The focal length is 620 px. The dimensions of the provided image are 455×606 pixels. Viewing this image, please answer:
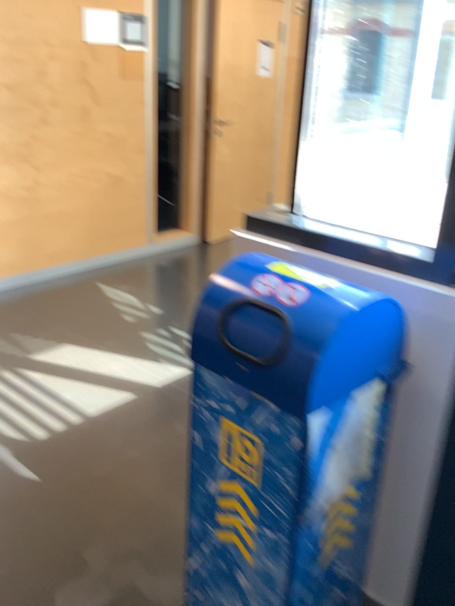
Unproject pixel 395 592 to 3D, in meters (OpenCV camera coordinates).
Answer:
(0.47, 0.81, 1.72)

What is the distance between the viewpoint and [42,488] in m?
2.33

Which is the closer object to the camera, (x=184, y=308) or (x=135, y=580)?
(x=135, y=580)

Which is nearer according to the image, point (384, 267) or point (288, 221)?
point (384, 267)

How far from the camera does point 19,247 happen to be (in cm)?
421

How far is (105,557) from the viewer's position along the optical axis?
2.03 meters

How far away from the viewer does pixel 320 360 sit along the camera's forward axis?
1.25 meters

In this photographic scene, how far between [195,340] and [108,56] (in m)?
3.46

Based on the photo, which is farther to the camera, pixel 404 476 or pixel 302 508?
pixel 404 476

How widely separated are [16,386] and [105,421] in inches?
22.2

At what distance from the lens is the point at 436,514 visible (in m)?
1.28

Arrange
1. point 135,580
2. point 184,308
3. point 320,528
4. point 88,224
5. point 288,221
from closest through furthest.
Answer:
point 320,528, point 288,221, point 135,580, point 184,308, point 88,224

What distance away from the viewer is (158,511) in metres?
2.26

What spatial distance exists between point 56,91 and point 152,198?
1.15m

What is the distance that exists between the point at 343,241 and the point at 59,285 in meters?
3.01

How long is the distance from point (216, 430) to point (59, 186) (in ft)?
10.6

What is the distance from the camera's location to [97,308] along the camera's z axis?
13.0 feet

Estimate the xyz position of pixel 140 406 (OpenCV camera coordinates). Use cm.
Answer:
(-40, 49, 288)

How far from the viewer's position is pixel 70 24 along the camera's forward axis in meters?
4.04

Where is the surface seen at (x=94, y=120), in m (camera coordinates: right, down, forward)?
(-0.94, -1.30, 4.37)

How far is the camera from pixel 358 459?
1.44 metres

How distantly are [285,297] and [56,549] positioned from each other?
4.21 feet

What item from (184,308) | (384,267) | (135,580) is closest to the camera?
(384,267)
